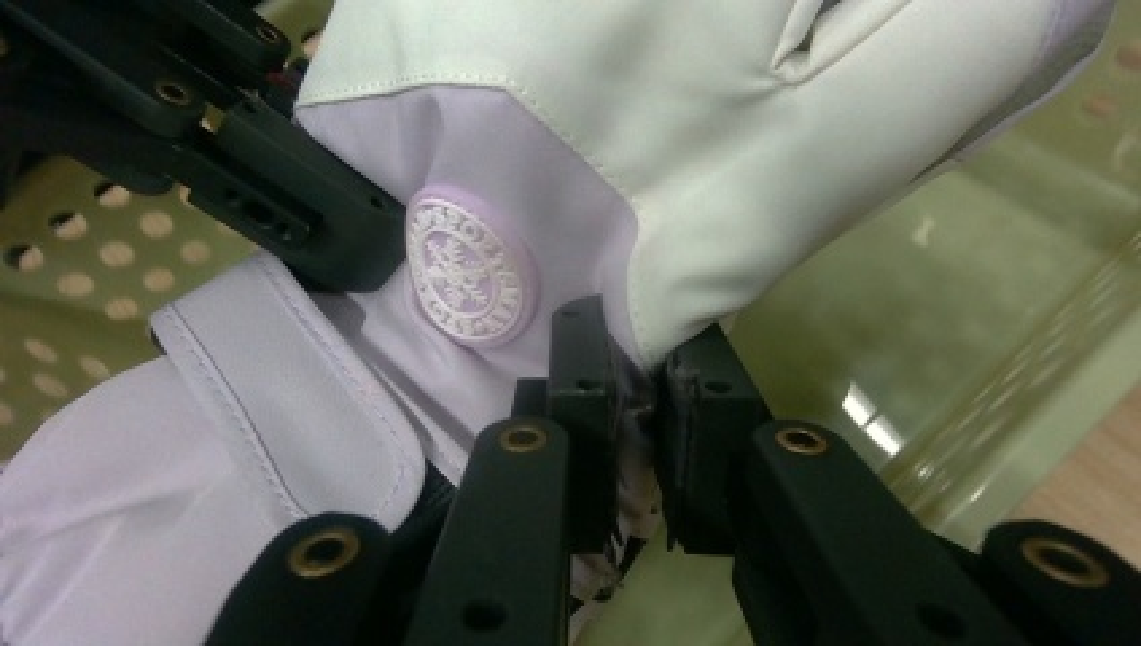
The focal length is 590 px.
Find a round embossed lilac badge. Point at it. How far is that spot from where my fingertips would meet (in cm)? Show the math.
Where the fingertips would meet: pixel (615, 367), depth ≈ 11.2 cm
Round embossed lilac badge: pixel (472, 275), depth ≈ 9.1 cm
Forward = object depth − fingertip depth = 9.1 − 11.2 = -2.1 cm
Right of the fingertips ≈ -2.4 cm
Down from the fingertips ≈ -1.6 cm
Straight-line distance = √(forward² + right² + down²) = √((-2.1)² + (-2.4)² + (-1.6)²) = 3.6 cm
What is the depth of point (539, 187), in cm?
8.5
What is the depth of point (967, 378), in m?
0.156
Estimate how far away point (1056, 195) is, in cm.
17.1
